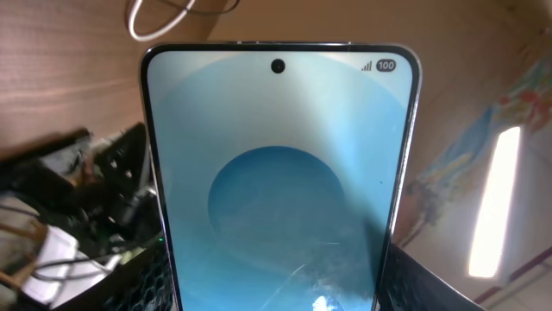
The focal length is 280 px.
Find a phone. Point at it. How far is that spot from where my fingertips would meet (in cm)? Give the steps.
Where the fingertips would meet: at (274, 255), depth: about 9.5 cm
Phone: at (280, 117), depth: about 7.3 cm
Forward = object depth - fingertip depth = 7.3 - 9.5 = -2.2 cm
Right of the fingertips: about 0.2 cm
Down from the fingertips: about -4.4 cm
Total distance = sqrt(forward^2 + right^2 + down^2) = sqrt((-2.2)^2 + 0.2^2 + (-4.4)^2) = 4.9 cm
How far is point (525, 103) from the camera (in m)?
2.19
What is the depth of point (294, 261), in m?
0.09
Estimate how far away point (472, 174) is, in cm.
243.7
